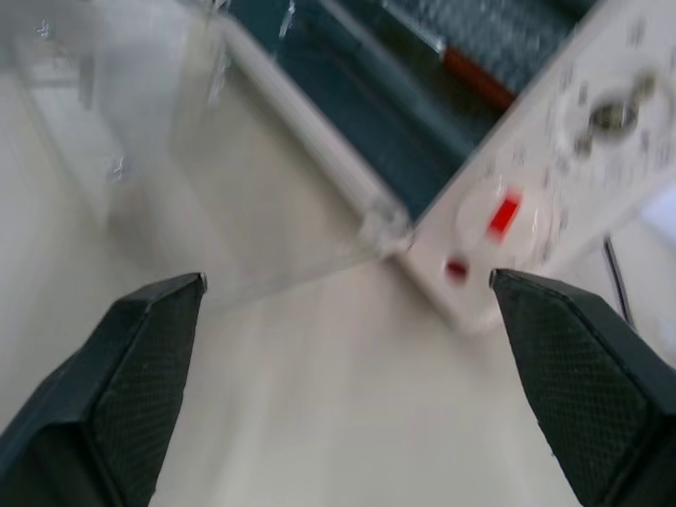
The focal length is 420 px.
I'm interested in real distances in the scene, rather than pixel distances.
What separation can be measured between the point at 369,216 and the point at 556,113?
108 millimetres

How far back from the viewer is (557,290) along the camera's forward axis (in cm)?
7.8

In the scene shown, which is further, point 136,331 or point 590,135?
point 590,135

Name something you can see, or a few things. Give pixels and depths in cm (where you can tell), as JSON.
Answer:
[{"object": "red sausage", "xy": [474, 75]}, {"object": "red button", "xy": [504, 213], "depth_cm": 20.5}]

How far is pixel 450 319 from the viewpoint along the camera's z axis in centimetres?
24.0

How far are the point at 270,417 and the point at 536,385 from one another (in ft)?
0.396

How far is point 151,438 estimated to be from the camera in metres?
0.070

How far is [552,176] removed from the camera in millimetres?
189

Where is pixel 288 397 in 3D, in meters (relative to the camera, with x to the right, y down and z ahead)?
(-0.019, 0.064, 0.183)

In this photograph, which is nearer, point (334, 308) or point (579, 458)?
point (579, 458)

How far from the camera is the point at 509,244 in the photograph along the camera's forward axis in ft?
0.668

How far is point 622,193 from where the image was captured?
17.4 centimetres

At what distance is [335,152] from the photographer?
25.5 cm

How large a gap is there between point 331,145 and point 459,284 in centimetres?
11.3

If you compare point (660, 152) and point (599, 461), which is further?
point (660, 152)

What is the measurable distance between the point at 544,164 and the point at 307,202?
14.5cm

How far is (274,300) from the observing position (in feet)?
0.713

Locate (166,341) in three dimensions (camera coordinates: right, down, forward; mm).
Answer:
(-31, 16, 77)
